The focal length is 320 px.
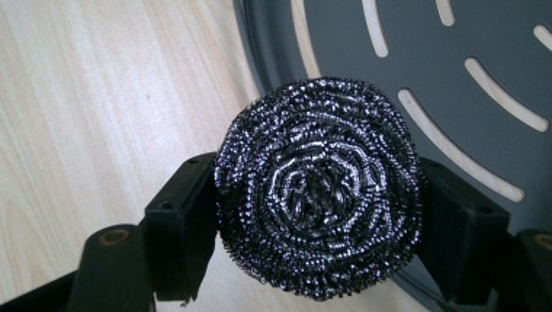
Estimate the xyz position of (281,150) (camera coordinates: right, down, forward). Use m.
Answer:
(0.001, -0.001, 0.071)

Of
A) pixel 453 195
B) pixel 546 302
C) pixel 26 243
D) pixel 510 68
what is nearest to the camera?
pixel 546 302

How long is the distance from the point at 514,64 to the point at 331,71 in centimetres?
9.9

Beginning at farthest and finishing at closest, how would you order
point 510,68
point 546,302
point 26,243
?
point 26,243 > point 510,68 > point 546,302

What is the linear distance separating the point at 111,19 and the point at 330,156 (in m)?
0.184

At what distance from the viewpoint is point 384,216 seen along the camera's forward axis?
0.232 ft

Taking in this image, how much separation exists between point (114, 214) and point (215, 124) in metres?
0.081

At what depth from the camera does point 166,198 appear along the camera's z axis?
0.070 m

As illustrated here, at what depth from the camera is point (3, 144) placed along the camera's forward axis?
19.3 centimetres

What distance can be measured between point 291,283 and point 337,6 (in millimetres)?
159

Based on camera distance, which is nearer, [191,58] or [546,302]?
[546,302]

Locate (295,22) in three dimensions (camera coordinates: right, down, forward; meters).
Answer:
(0.011, -0.077, 0.179)

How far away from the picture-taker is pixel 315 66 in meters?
0.178

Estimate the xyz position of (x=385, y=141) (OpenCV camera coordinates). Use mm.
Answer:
(25, -3, 71)

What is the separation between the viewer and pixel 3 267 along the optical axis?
19.2 centimetres

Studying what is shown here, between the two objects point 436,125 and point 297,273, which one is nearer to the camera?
point 297,273

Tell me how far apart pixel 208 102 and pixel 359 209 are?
0.443 ft

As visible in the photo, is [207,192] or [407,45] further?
[407,45]

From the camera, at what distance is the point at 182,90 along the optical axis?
185mm

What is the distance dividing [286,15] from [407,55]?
7.2 centimetres

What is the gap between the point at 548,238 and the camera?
6.3 cm

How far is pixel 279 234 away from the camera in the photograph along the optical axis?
0.071 meters

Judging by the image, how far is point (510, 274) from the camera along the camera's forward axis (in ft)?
0.203
